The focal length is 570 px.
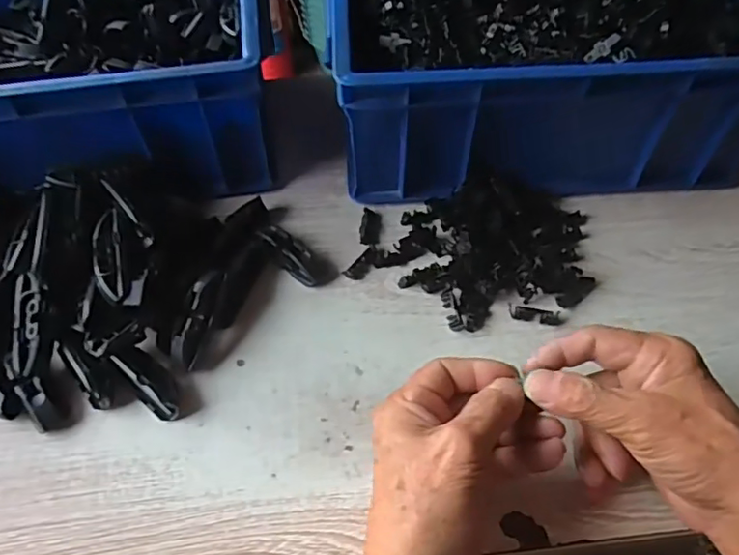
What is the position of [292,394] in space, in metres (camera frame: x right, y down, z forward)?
(-0.052, 0.080, 0.390)

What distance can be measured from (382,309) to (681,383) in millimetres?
202

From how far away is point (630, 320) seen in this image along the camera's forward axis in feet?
1.387

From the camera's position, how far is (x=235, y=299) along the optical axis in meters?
0.420

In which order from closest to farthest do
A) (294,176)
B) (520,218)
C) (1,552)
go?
(1,552) < (520,218) < (294,176)

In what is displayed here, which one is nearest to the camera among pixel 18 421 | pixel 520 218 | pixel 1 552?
pixel 1 552

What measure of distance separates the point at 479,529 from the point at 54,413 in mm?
276

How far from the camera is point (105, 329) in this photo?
1.233 feet

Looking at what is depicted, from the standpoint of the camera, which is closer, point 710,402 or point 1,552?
point 710,402

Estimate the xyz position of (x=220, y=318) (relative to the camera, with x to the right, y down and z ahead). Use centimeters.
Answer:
(-10.5, 2.9, 40.7)

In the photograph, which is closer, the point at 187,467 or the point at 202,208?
the point at 187,467

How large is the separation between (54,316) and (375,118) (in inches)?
10.25

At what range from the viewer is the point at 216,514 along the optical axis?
0.344 metres

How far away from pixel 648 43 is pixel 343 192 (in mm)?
252

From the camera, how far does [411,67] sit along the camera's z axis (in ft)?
1.343

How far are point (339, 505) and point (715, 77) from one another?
37.1cm

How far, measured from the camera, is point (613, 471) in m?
0.321

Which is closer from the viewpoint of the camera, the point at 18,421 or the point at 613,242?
the point at 18,421

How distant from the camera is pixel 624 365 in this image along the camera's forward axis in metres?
0.318

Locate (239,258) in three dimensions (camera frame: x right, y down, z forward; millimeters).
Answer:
(-96, -14, 423)

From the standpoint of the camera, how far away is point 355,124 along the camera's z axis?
1.377 feet

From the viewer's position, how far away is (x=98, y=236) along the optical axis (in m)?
0.393

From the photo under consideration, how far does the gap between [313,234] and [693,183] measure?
1.035ft
